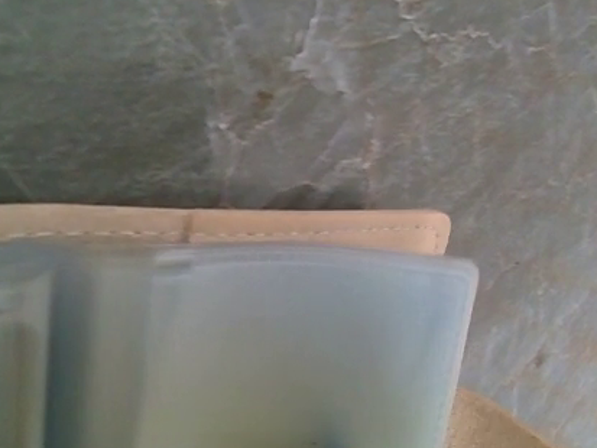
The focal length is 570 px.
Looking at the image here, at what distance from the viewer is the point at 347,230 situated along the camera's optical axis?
0.10 metres

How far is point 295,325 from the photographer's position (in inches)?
3.47

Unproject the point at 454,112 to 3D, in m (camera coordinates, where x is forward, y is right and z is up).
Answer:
(0.121, 0.033, 0.024)

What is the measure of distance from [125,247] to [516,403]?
190 millimetres

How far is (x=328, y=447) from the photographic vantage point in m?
0.10

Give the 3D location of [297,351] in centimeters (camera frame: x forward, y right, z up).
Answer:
(8.9, 0.0, -2.0)

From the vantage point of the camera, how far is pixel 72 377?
0.224ft

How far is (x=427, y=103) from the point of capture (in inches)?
4.46

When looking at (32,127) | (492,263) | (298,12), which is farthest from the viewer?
(492,263)

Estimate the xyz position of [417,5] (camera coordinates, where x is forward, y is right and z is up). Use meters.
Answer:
(0.103, 0.021, 0.039)

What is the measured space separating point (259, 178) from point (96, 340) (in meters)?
0.03

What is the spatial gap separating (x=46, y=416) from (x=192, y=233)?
0.03 meters

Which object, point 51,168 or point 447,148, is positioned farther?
point 447,148

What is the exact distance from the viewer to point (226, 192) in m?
0.08

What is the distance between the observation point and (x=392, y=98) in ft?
0.34

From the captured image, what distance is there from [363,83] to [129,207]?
46mm

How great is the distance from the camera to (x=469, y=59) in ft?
0.39

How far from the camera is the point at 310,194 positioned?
97mm

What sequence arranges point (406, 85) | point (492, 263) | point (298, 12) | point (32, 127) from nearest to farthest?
point (32, 127), point (298, 12), point (406, 85), point (492, 263)

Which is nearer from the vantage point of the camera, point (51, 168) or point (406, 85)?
point (51, 168)

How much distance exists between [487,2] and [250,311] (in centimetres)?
8.2

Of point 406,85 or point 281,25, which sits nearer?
point 281,25
